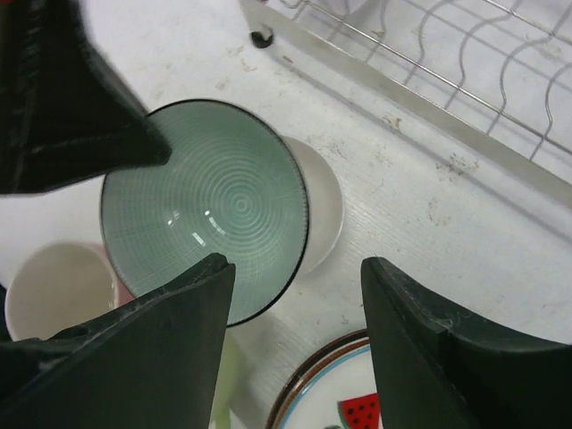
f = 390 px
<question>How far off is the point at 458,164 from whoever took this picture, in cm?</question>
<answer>34.2 centimetres.</answer>
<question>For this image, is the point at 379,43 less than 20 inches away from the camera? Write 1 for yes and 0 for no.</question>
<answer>1</answer>
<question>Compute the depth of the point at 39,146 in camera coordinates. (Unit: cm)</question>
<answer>About 15.3 centimetres from the camera.</answer>
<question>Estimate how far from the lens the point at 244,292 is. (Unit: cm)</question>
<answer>20.8 centimetres, roughly.</answer>
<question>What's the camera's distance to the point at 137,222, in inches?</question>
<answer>8.6 inches from the camera.</answer>
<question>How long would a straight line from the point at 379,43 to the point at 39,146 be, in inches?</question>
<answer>Approximately 12.5 inches.</answer>
